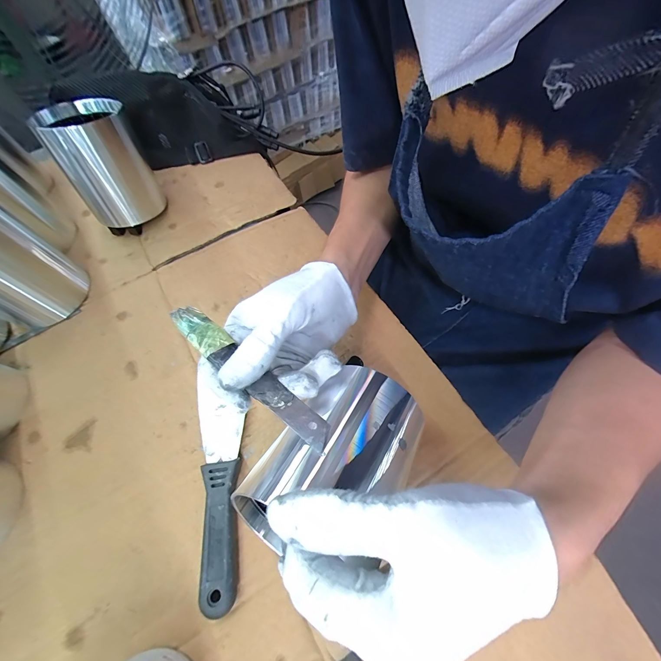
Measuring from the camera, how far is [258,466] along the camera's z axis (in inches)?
7.17

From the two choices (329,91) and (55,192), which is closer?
(55,192)

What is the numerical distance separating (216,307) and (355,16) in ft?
0.955

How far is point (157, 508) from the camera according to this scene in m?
0.249

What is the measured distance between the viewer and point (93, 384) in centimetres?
29.9

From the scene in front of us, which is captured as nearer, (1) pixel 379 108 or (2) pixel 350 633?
(2) pixel 350 633

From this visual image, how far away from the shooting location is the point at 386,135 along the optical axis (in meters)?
0.311

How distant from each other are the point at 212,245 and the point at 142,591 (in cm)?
34.4

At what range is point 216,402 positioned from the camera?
0.917 feet

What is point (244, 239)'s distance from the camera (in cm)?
38.1

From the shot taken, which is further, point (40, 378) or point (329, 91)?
point (329, 91)

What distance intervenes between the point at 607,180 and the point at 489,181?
0.110 m

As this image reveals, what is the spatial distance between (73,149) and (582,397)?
525mm

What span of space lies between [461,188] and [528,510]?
26.3 cm

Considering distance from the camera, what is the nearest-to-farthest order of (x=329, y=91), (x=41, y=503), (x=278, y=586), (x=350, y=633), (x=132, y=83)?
(x=350, y=633) → (x=278, y=586) → (x=41, y=503) → (x=132, y=83) → (x=329, y=91)

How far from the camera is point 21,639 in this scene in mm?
217

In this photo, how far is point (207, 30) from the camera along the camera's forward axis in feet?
3.619

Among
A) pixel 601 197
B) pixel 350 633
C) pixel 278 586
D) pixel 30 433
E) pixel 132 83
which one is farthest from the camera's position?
pixel 132 83

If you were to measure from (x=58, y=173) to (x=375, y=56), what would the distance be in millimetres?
541

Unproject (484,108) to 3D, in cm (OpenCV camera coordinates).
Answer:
(11.3, -16.3, 22.0)

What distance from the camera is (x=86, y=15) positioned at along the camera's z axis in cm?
68.7

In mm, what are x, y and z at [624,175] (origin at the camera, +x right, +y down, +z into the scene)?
(151, -80, 154)

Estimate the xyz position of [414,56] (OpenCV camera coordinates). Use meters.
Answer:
(0.067, -0.219, 0.239)
